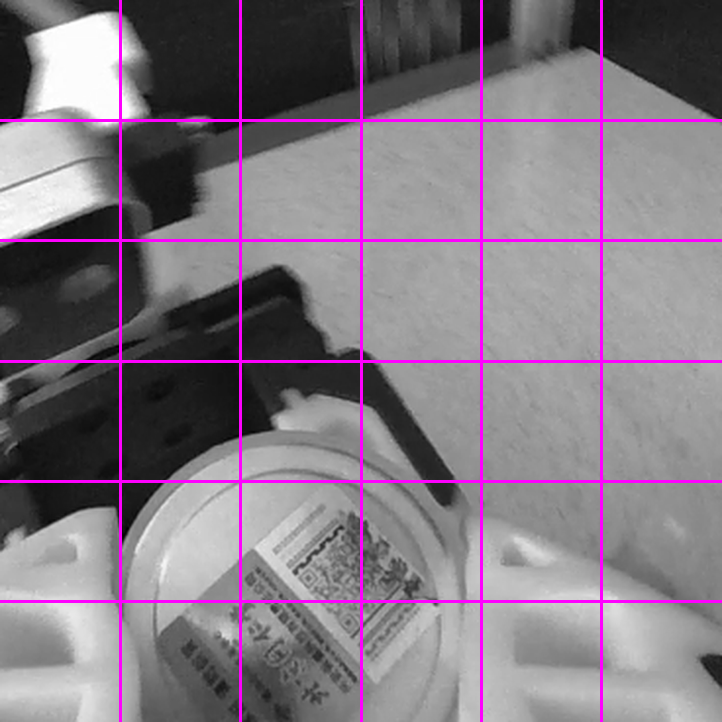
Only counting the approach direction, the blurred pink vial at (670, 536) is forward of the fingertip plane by 20.1 cm.
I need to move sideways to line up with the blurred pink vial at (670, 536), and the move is 17.6 cm to the right.
